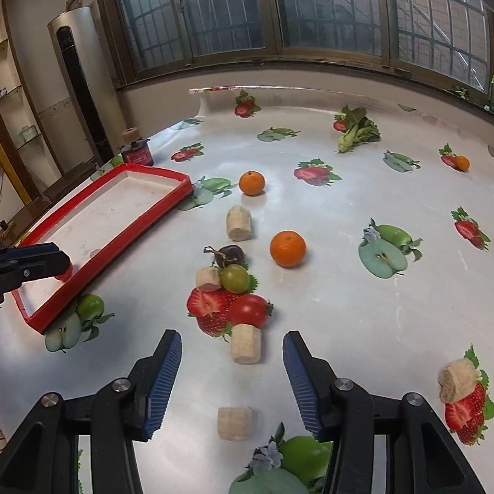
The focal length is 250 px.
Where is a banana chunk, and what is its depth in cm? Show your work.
Location: (238, 218)
Edges: (226, 224), (251, 222)
Size in pixels = sqrt((251 - 226)^2 + (224 - 222)^2) = 25 px
True size ≈ 2.8 cm
Distance from the camera = focal length * true size / size in pixels = 250 * 2.8 / 25 = 28.0 cm
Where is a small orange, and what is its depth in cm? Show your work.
Location: (286, 246)
Edges: (270, 248), (306, 248)
Size in pixels = 306 - 270 = 36 px
True size ≈ 3.6 cm
Distance from the camera = focal length * true size / size in pixels = 250 * 3.6 / 36 = 25.0 cm
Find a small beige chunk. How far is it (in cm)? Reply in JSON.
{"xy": [234, 421], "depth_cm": 15.0}
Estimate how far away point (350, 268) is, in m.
0.241
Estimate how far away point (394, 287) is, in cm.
21.7
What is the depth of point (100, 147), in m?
1.689
